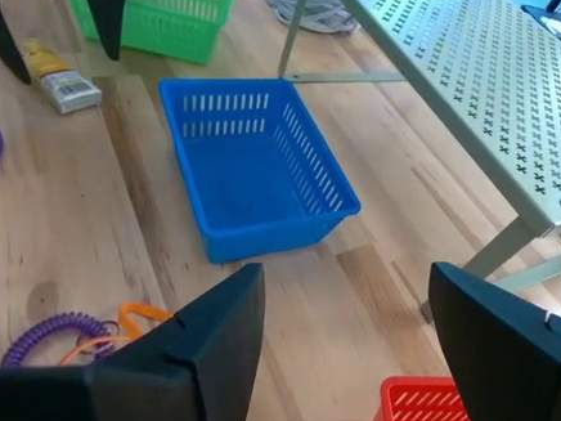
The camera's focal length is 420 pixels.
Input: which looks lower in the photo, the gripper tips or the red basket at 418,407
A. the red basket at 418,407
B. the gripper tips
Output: A
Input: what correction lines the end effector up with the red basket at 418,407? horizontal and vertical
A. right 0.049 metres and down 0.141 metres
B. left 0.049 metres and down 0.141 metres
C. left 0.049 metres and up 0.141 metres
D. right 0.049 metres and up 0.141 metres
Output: A
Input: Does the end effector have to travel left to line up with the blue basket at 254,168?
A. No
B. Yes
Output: B
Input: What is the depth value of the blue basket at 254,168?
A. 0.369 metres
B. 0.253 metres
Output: A
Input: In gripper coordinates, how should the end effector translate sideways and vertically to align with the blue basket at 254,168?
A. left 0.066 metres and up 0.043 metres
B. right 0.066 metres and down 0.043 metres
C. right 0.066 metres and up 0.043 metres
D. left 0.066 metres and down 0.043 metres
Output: D
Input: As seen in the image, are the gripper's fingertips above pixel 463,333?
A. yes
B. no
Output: A
